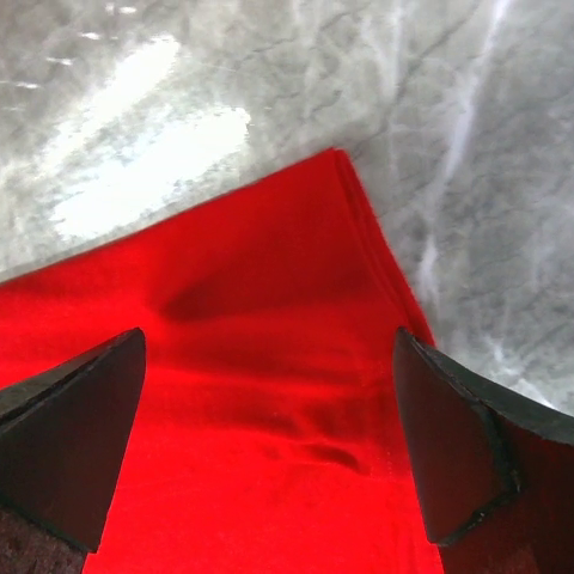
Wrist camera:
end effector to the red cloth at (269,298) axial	1.3 centimetres.
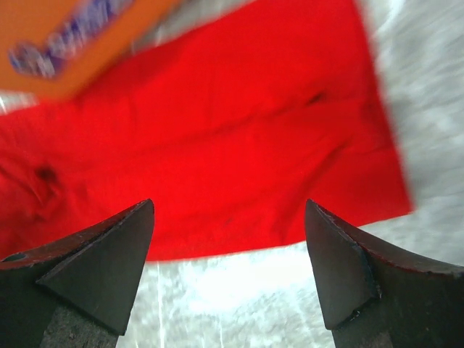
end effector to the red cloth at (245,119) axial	11.8 centimetres.
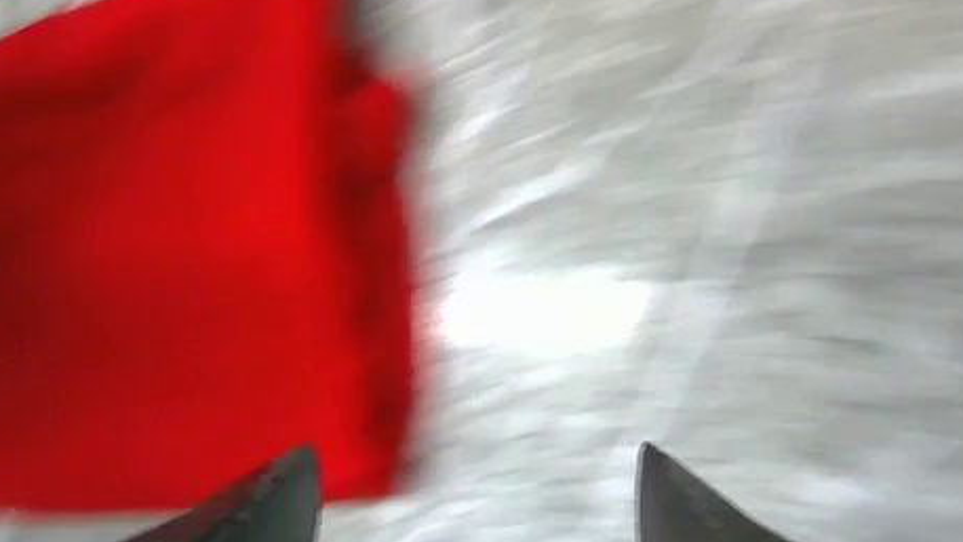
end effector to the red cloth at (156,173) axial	19.5 centimetres.
